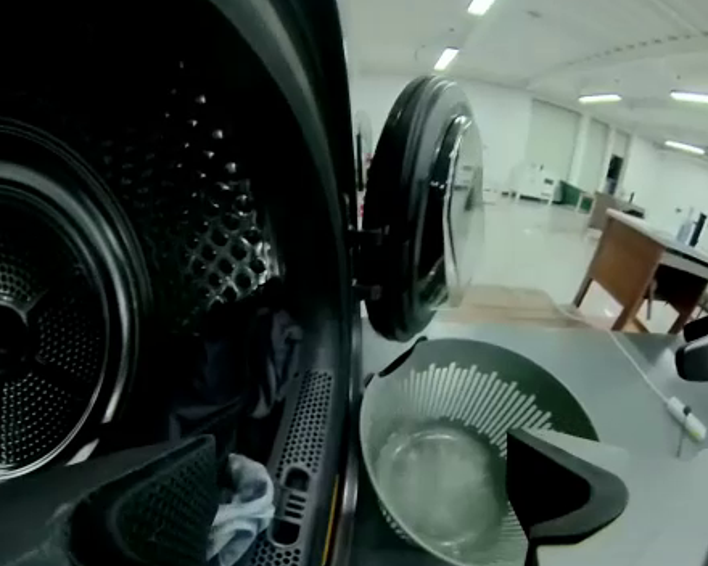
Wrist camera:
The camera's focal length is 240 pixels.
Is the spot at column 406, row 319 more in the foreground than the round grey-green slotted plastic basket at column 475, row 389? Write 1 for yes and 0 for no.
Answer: 1
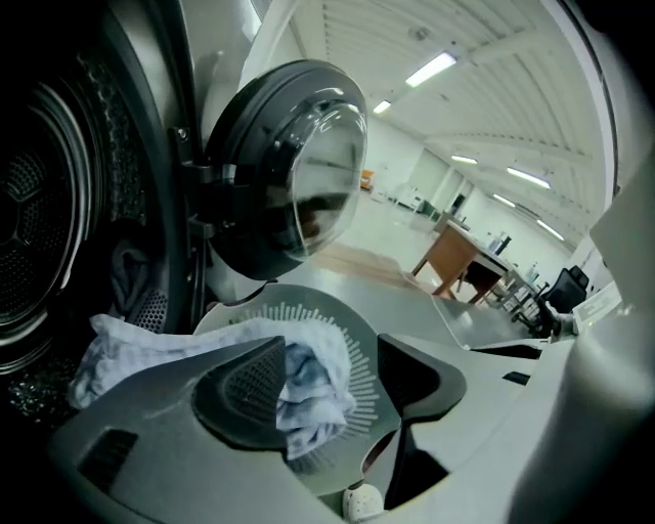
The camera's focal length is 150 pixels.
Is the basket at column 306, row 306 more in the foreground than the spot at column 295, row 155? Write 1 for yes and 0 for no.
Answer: 0
